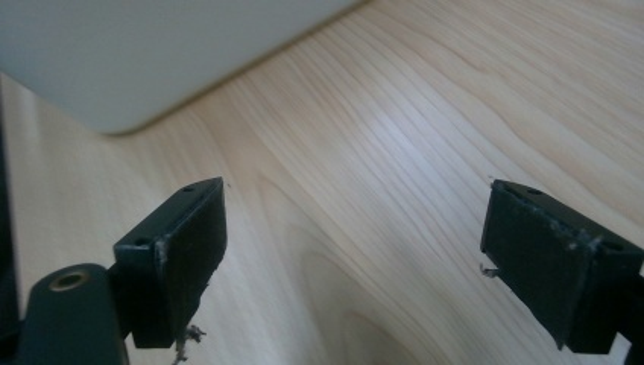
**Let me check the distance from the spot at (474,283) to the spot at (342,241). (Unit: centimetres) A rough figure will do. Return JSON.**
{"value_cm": 6}

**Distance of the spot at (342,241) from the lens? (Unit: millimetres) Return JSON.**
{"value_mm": 146}

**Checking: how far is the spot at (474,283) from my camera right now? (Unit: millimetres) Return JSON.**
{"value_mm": 129}

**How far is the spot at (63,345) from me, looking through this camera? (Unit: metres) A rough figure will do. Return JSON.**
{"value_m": 0.05}

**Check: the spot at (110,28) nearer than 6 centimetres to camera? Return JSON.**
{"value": false}

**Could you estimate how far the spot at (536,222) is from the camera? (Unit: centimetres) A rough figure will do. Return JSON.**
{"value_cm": 7}

